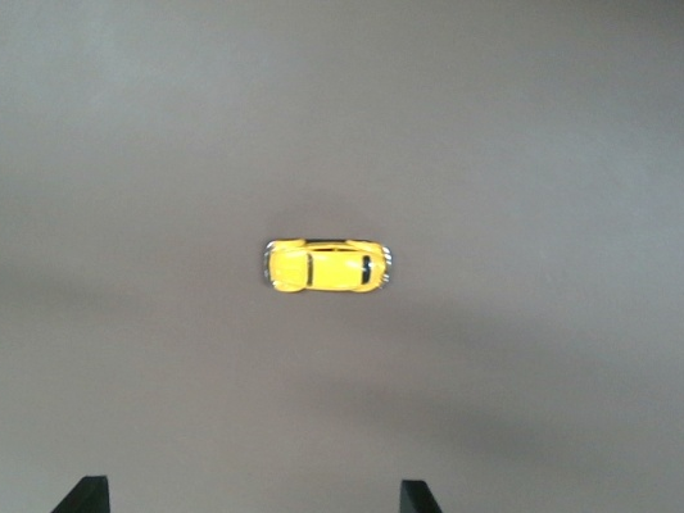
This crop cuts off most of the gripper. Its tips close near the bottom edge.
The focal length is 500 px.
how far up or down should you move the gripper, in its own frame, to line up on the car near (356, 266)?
up 0.066 m
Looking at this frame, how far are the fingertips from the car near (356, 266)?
about 0.294 m
